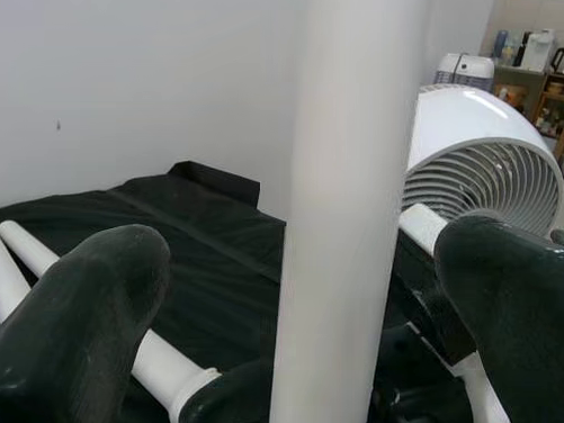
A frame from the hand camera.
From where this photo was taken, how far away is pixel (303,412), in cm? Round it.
13 cm
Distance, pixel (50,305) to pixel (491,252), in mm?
76 mm
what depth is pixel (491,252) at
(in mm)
87 mm
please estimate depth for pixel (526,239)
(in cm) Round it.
9 cm
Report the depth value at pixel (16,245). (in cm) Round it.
52 cm
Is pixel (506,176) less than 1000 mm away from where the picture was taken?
yes
